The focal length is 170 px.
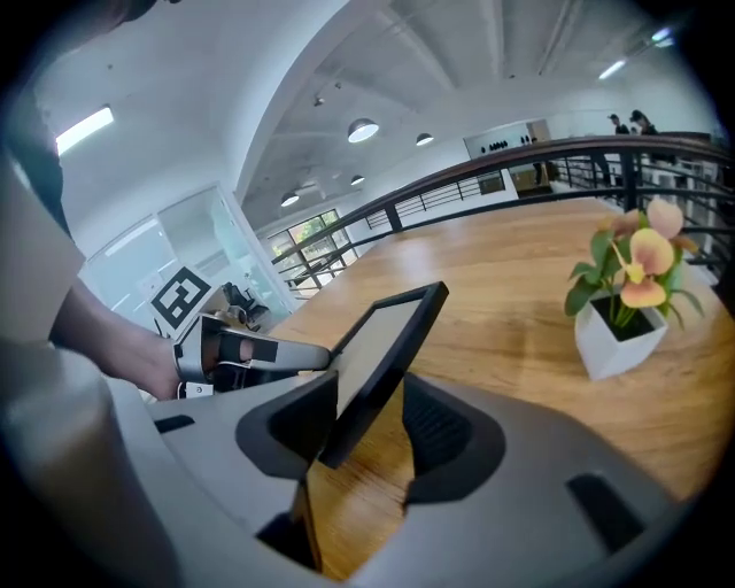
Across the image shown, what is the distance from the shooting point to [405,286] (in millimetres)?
390

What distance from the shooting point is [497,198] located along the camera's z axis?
3.647 m

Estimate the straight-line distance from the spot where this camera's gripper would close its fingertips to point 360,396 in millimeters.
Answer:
16

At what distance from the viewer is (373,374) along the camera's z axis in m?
0.103

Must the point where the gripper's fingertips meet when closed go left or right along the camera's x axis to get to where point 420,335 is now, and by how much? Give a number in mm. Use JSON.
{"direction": "right", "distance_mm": 42}

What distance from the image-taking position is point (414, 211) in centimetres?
569.1

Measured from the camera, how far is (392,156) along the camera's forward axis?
4.618m

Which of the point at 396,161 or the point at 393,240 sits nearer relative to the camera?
the point at 393,240

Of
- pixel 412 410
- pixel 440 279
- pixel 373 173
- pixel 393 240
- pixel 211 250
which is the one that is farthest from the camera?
pixel 373 173

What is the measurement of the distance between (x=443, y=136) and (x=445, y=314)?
19.763ft

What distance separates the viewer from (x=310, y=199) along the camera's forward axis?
4768 mm

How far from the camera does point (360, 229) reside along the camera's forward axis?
21.796ft

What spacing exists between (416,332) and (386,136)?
5.871 metres

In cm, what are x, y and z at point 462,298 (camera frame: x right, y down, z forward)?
(15.7, 1.4, 27.4)

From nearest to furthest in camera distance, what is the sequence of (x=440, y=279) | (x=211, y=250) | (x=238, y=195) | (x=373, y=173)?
1. (x=440, y=279)
2. (x=238, y=195)
3. (x=211, y=250)
4. (x=373, y=173)

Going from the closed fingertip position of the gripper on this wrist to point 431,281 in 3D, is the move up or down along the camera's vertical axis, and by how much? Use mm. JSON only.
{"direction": "up", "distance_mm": 70}

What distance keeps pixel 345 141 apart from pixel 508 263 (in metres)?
5.295

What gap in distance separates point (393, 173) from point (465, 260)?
625.8 cm

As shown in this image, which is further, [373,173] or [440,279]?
[373,173]

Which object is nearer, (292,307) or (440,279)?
(440,279)

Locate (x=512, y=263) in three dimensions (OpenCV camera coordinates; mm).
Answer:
(279, -51, 280)

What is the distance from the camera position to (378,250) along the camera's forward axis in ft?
2.502

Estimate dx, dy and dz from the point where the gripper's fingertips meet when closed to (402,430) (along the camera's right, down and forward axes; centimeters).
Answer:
(3.9, 8.2, 3.3)

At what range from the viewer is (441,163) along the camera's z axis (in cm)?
436.4

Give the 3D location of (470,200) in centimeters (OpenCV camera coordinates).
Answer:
(301.8, -268.5, 444.4)

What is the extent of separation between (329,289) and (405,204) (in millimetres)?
6033

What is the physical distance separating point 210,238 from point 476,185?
691.8cm
